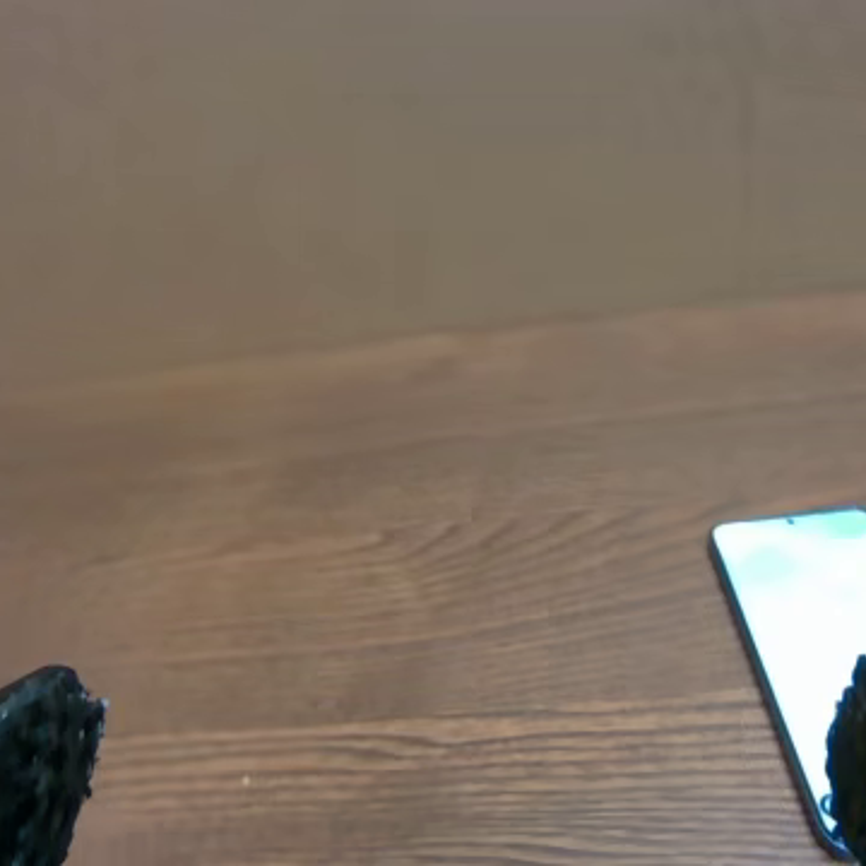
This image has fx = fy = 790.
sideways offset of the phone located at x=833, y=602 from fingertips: Right 14.5 centimeters
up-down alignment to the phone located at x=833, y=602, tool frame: Down 12.6 centimeters
